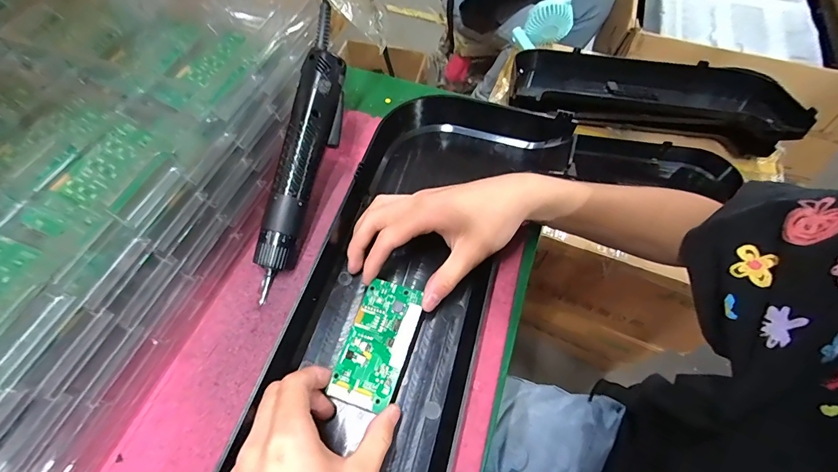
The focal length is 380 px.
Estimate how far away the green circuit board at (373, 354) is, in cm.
29.5
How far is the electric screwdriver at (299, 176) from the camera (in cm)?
34.0
